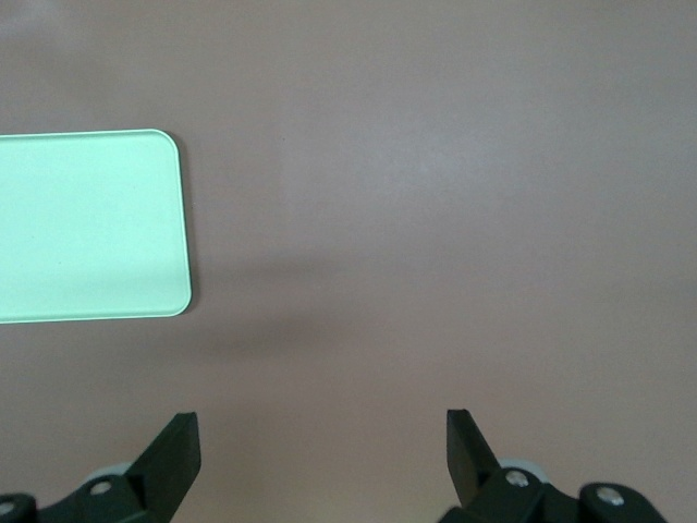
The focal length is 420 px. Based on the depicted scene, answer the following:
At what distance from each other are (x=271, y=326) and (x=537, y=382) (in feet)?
1.347

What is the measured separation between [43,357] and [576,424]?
2.701ft

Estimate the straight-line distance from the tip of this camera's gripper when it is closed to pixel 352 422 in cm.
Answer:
51.7

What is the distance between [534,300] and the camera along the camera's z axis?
2.028 feet

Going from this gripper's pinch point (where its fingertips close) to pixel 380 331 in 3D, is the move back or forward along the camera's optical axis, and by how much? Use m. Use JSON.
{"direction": "forward", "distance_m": 0.462}

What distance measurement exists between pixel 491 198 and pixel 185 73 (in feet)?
1.505

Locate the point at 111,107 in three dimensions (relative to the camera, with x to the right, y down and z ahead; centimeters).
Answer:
(-33.3, -21.6, 57.9)

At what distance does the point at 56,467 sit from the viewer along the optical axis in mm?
659

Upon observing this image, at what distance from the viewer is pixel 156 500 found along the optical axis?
0.117 metres

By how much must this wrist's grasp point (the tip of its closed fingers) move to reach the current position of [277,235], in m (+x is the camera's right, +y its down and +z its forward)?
(-0.096, -0.099, 0.442)

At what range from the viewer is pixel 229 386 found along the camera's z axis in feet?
2.096

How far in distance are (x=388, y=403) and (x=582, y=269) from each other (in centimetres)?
34.9

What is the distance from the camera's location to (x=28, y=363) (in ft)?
2.079

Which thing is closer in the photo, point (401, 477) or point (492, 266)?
point (492, 266)

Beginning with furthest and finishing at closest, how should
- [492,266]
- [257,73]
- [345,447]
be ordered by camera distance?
[345,447] > [492,266] > [257,73]

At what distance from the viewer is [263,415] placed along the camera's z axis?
0.646m

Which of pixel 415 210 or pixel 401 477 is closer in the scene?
pixel 415 210

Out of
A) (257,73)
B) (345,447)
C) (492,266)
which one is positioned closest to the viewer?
(257,73)

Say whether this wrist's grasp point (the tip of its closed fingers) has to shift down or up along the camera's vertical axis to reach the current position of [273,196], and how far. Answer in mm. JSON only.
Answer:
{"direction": "up", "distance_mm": 154}

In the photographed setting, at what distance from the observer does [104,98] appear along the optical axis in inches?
22.75

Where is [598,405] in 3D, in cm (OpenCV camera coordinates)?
(38.0, 21.9, 64.2)

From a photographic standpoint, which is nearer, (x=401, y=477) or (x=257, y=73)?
(x=257, y=73)

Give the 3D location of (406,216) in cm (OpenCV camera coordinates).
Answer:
(7.9, -6.7, 60.1)

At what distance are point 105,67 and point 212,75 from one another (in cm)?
14.8

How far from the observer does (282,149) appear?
0.588m

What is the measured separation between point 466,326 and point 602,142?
0.322 m

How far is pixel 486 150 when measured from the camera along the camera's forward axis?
58.7cm
